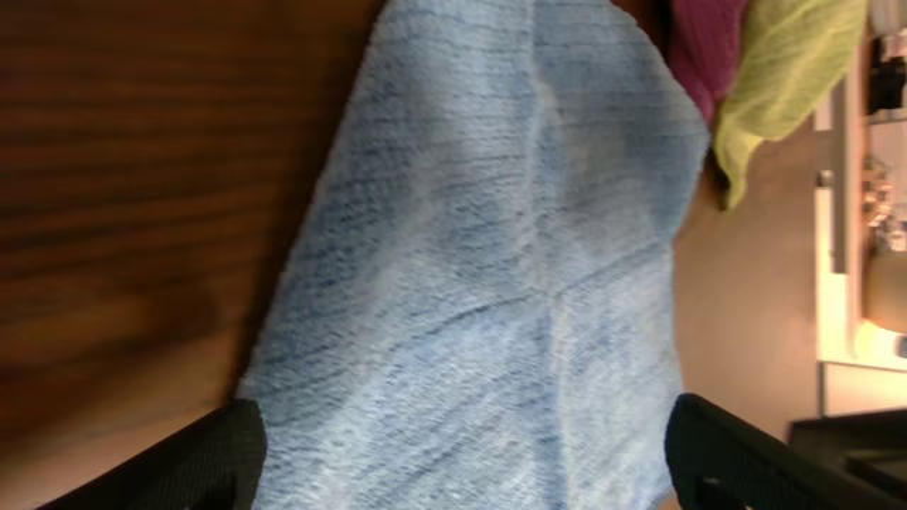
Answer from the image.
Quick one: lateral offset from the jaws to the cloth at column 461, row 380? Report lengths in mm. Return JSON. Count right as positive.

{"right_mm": 2}

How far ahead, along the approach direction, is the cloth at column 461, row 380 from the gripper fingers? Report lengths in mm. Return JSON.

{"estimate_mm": 68}

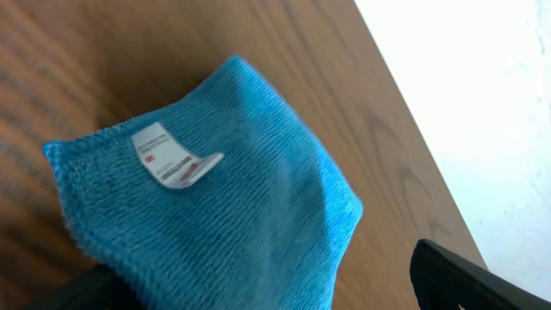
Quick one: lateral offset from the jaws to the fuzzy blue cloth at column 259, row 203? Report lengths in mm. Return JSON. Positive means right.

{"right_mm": -8}

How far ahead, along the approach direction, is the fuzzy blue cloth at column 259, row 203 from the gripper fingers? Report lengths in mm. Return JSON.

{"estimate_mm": 41}

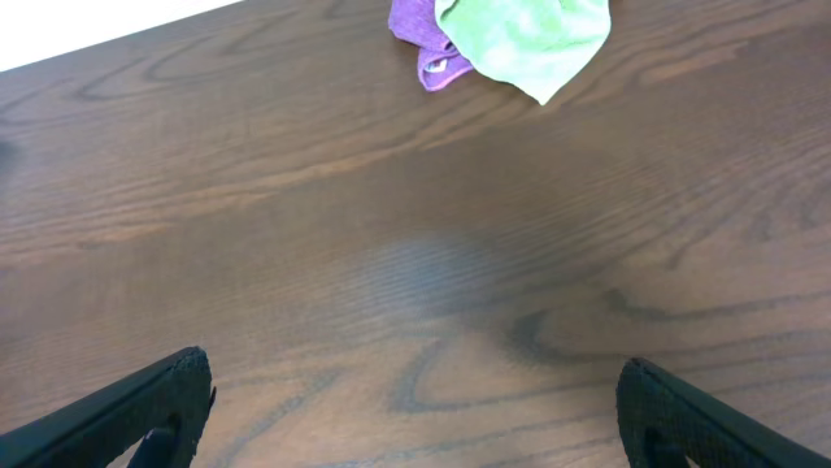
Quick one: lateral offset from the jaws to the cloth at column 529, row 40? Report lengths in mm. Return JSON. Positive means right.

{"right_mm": 114}

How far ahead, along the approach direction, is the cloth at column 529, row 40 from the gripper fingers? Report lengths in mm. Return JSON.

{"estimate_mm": 389}

